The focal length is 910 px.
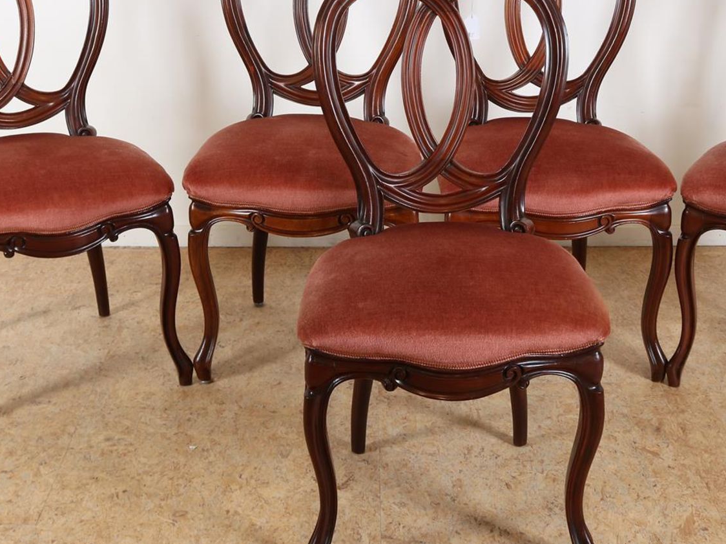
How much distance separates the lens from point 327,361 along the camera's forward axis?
5.42ft

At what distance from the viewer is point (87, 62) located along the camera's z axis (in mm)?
2495

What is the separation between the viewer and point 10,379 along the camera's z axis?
2.51m

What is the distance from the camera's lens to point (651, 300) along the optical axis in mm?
2406

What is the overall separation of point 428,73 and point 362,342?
64.9 inches

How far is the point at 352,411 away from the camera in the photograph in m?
2.09

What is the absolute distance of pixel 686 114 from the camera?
3.06m

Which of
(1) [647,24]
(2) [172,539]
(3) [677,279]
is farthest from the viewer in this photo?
(1) [647,24]

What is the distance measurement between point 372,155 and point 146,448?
34.7 inches

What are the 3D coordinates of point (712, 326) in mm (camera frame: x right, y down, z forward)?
(1054, 165, 2683)

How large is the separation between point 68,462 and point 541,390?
1178mm

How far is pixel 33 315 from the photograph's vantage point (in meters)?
2.83

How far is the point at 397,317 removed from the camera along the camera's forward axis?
1.60 metres

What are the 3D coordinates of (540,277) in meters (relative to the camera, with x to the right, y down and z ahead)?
(0.34, 0.01, 1.69)

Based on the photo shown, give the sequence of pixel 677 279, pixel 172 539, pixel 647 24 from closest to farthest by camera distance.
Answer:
pixel 172 539 < pixel 677 279 < pixel 647 24

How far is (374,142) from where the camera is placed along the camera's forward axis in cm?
231

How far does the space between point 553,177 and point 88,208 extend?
43.5 inches

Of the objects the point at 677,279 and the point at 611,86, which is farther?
the point at 611,86

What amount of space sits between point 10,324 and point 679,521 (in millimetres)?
1960

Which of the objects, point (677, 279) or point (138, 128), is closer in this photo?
point (677, 279)

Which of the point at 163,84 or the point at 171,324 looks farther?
the point at 163,84

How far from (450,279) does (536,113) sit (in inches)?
16.2

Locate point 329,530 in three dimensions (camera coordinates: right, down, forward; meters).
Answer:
(-0.06, 0.50, 1.80)
